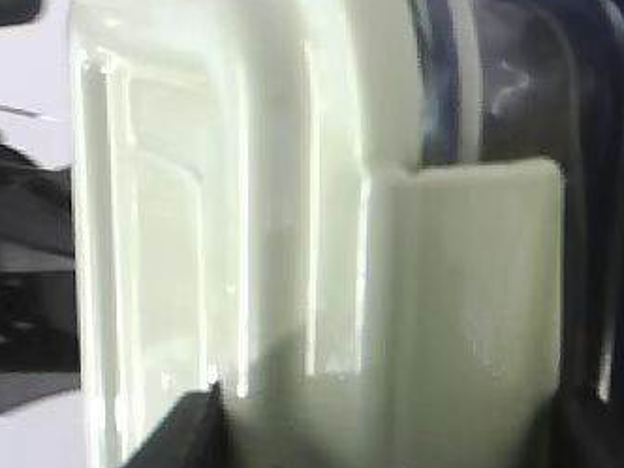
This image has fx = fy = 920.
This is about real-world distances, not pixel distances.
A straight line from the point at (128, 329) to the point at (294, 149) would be 0.059 m long.
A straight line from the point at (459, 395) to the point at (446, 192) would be 0.021 m long.
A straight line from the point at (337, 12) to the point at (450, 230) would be 0.024 m long.
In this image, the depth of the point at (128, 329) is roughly 0.145 m.
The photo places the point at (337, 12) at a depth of 0.092 m.
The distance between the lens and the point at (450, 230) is 0.091 m.
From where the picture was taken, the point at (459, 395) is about 0.095 m away.
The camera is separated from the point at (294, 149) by 0.097 m.
